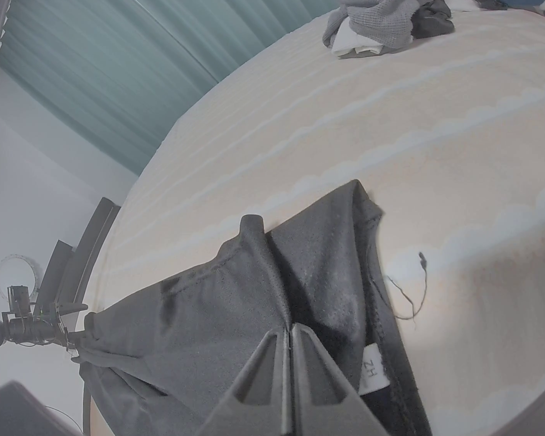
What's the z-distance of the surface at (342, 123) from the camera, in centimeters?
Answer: 16.4cm.
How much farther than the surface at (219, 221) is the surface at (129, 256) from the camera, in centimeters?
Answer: 18.9cm.
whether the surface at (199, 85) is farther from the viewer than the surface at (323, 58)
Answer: Yep.
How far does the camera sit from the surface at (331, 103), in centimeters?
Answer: 19.1cm.
